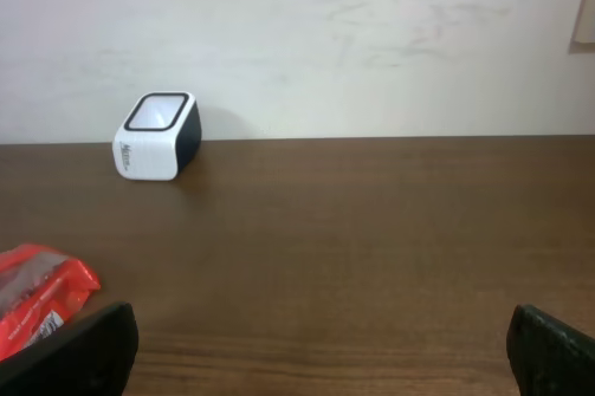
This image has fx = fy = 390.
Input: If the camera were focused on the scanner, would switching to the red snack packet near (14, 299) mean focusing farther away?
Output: no
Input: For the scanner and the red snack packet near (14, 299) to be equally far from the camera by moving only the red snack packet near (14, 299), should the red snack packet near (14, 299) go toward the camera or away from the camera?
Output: away from the camera
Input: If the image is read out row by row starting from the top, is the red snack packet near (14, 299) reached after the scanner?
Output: yes
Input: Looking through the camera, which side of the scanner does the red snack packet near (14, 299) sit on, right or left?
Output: left
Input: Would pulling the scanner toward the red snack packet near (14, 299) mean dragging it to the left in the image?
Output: yes
